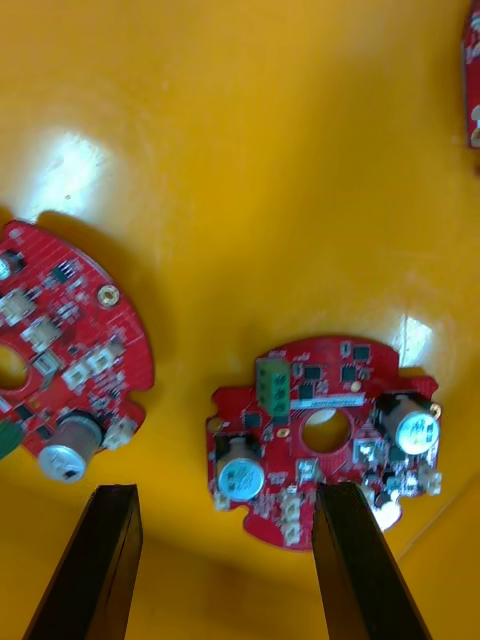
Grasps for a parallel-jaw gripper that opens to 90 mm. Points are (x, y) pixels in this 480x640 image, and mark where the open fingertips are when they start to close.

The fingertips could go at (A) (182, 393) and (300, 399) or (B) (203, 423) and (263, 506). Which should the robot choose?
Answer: B

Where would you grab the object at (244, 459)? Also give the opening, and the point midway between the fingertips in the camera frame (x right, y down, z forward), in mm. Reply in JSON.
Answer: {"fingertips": [[185, 462], [292, 467]], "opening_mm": 38, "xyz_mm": [3, 55, 139]}

